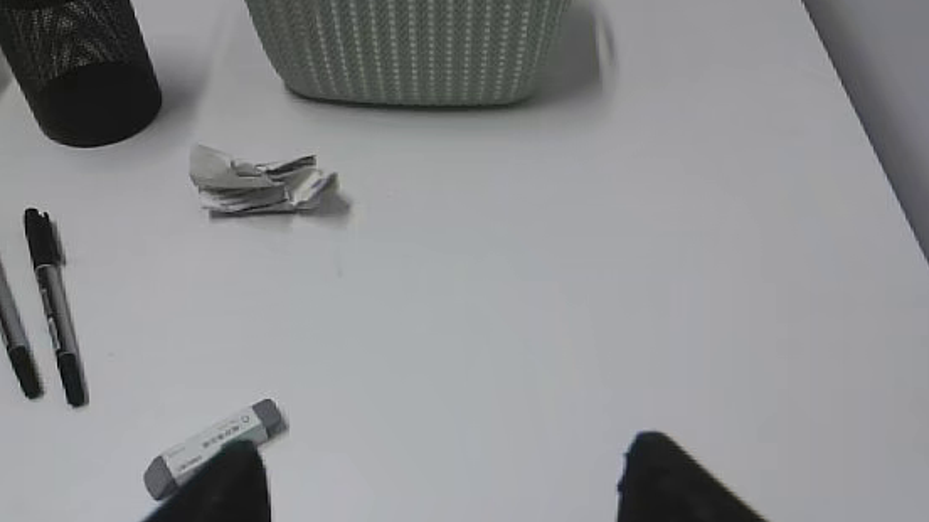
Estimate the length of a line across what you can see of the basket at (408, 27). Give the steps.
True size: about 17.5 cm
Edges: (258, 32), (557, 32)
Size in pixels = 557 - 258 = 299 px
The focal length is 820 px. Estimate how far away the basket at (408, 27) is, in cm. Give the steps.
Distance = focal length * true size / size in pixels = 820 * 17.5 / 299 = 48.0 cm
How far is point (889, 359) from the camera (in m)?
0.406
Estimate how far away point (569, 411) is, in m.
0.388
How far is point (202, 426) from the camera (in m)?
0.384
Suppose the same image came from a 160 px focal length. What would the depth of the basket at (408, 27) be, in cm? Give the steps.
Distance = focal length * true size / size in pixels = 160 * 17.5 / 299 = 9.4 cm
